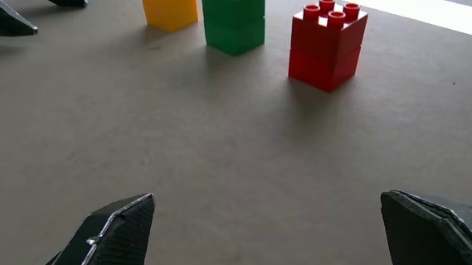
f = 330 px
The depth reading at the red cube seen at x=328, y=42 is 7.4in.
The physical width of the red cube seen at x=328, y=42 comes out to 1.8in.
